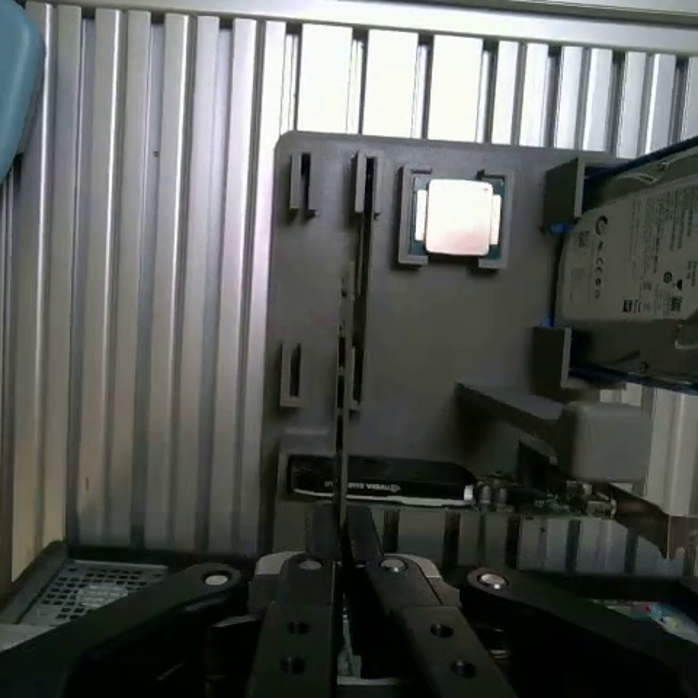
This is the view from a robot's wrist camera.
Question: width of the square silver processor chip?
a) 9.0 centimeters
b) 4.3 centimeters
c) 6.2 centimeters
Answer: b

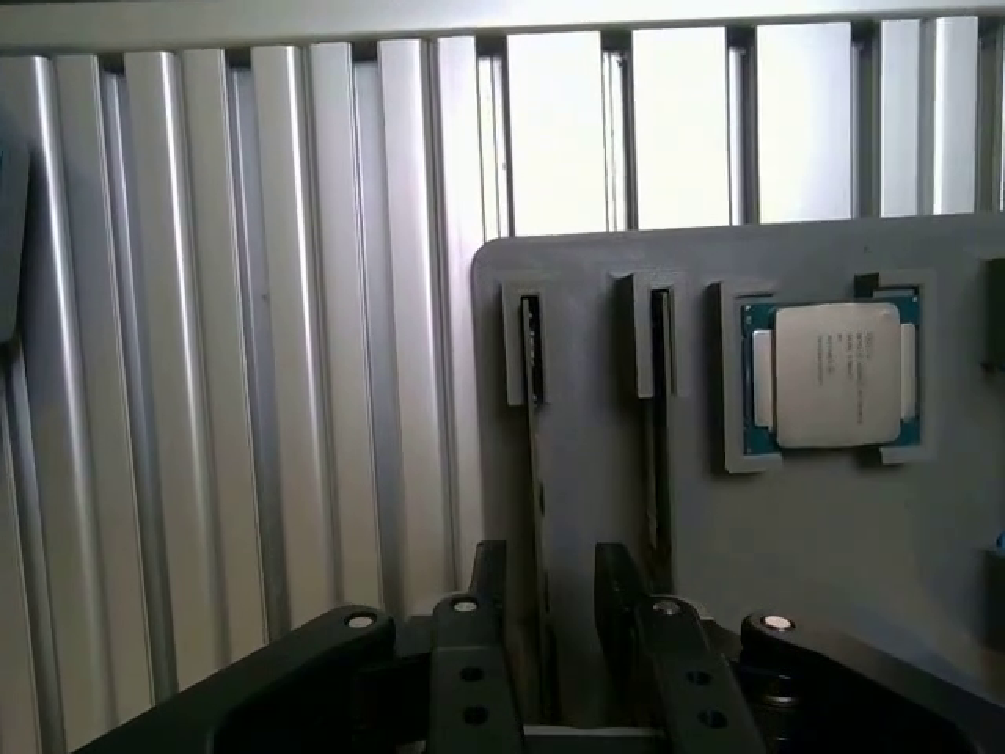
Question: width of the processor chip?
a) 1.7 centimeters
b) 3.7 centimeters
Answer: b

